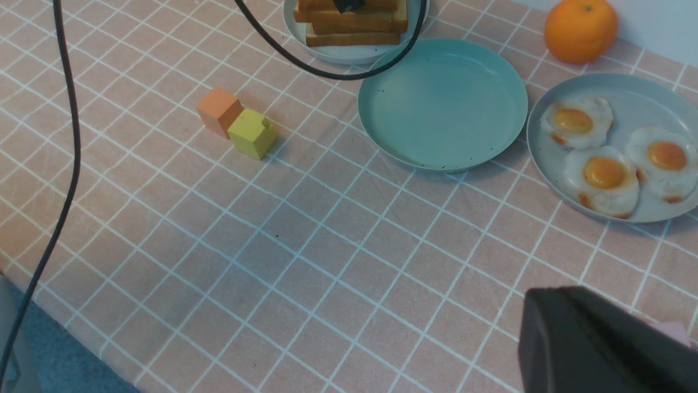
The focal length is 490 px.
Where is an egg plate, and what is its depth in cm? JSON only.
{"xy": [645, 104], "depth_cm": 55.4}
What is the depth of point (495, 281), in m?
0.467
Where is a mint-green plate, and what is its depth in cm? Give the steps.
Location: (444, 104)
Opposite edges: (384, 151), (507, 62)
Span in the image = √((507 − 384)² + (151 − 62)²) = 152 px
Physical span ≈ 18.3 cm
Distance = focal length × physical span / span in the image = 490 × 18.3 / 152 = 59.0 cm
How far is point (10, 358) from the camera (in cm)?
47.3
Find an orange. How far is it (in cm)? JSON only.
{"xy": [582, 19], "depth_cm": 55.3}
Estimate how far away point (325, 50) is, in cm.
61.4
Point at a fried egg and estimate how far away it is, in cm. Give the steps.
Location: (578, 118)
Opposite edges: (541, 123), (613, 123)
Span in the image = 613 − 541 = 72 px
Physical span ≈ 7.7 cm
Distance = focal length × physical span / span in the image = 490 × 7.7 / 72 = 52.4 cm
